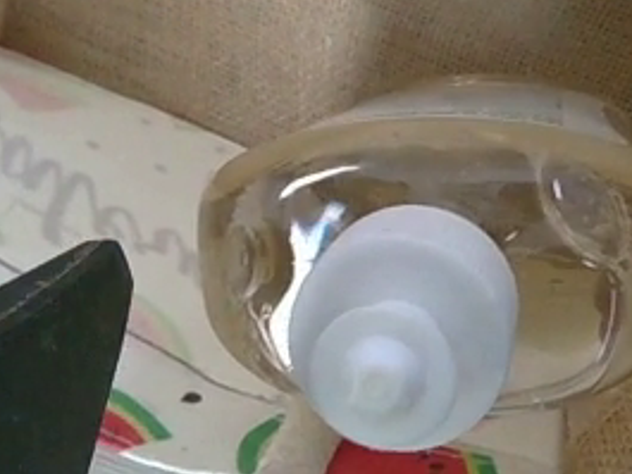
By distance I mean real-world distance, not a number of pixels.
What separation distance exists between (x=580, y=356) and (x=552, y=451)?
4.2 centimetres

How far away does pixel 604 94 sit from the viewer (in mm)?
278

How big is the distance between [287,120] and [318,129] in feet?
0.483

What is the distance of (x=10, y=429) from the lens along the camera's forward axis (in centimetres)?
11.4

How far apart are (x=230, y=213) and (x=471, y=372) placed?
58 millimetres

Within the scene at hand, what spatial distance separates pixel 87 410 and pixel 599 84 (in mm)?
196

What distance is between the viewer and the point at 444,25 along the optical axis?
0.285 meters

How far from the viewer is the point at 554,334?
0.144 metres

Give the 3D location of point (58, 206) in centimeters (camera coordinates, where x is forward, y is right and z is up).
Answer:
(23.5, -6.2, 0.8)

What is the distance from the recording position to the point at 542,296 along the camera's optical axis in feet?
0.468

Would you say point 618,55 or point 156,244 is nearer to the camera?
point 156,244

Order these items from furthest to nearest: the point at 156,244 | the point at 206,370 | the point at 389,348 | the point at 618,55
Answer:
the point at 618,55 > the point at 156,244 > the point at 206,370 > the point at 389,348

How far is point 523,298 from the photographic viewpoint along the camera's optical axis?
142mm

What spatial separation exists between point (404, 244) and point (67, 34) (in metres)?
0.225

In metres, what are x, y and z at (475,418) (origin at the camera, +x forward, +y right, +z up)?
(0.125, 0.021, -0.024)

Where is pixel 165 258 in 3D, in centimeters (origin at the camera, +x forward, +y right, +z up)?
(23.4, -3.6, -0.5)

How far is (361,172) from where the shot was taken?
149 millimetres

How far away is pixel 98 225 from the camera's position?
236 millimetres

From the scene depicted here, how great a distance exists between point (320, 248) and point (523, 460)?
2.49 inches

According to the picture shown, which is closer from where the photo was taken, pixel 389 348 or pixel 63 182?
pixel 389 348

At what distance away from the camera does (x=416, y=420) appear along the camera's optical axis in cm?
12.0

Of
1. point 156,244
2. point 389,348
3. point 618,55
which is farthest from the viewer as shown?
point 618,55

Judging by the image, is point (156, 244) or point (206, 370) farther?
point (156, 244)
